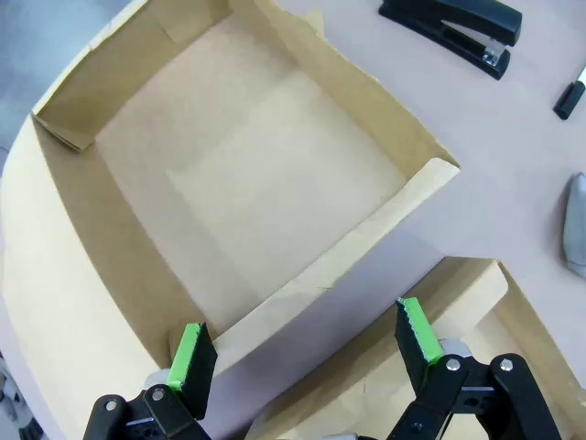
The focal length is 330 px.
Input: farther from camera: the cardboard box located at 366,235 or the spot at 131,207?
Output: the spot at 131,207
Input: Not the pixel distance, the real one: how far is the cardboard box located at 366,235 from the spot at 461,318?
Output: approximately 6.1 centimeters
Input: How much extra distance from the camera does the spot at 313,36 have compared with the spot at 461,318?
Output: approximately 5.1 centimeters
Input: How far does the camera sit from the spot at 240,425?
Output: approximately 23.3 centimeters
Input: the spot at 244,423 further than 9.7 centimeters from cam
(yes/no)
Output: yes
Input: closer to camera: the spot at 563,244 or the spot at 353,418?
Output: the spot at 353,418
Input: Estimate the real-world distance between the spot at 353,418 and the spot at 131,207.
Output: approximately 23.2 centimeters
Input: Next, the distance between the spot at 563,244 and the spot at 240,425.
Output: approximately 30.1 centimeters
